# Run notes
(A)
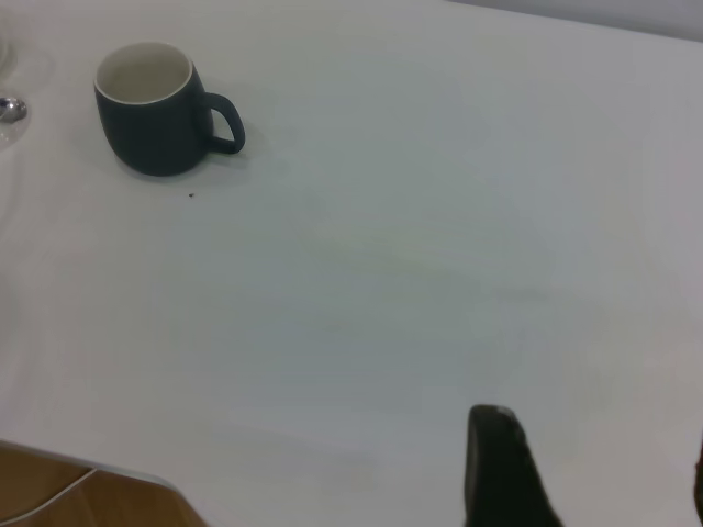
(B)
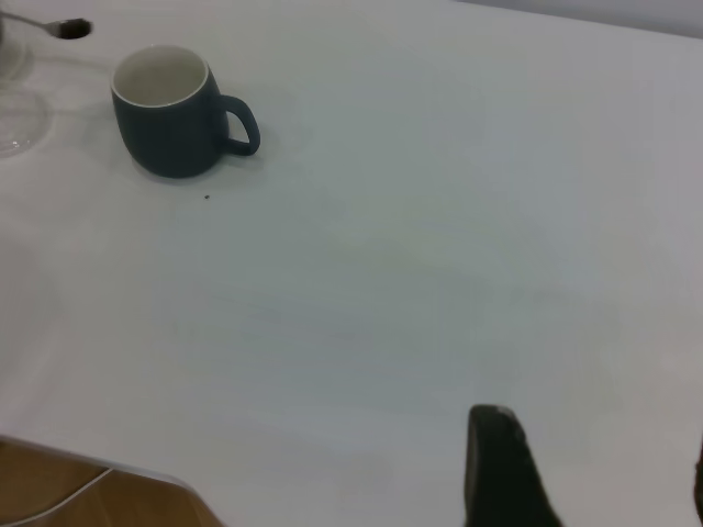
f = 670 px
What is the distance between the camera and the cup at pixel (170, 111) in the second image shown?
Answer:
About 53.2 cm.
